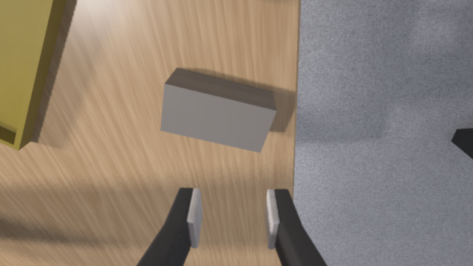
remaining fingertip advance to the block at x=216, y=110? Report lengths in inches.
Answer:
3 in
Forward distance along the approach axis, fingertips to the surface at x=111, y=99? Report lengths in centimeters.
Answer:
11 cm
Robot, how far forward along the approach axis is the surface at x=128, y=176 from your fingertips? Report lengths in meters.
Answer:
0.11 m
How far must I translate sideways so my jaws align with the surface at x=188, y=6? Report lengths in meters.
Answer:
left: 0.03 m
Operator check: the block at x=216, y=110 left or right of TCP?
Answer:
left
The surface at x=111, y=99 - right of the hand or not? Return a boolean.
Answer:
false
